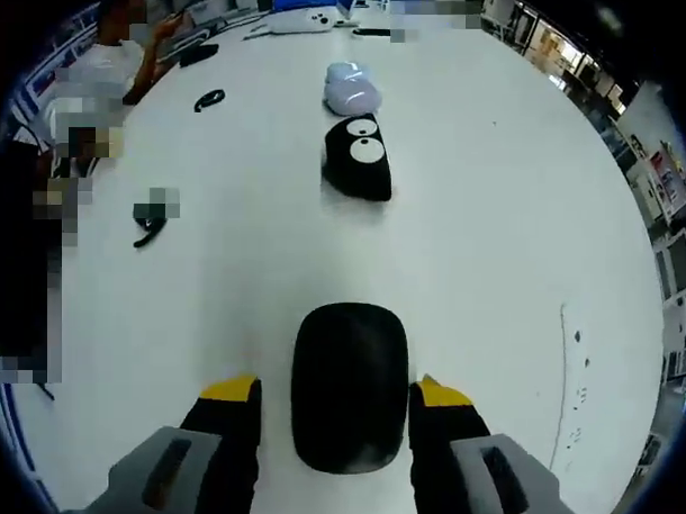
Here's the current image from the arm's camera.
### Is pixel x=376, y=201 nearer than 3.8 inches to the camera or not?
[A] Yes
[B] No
B

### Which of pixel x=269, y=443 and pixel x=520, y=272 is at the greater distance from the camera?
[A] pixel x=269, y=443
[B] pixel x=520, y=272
B

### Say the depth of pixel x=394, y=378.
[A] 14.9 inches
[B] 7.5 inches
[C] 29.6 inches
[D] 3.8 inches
D

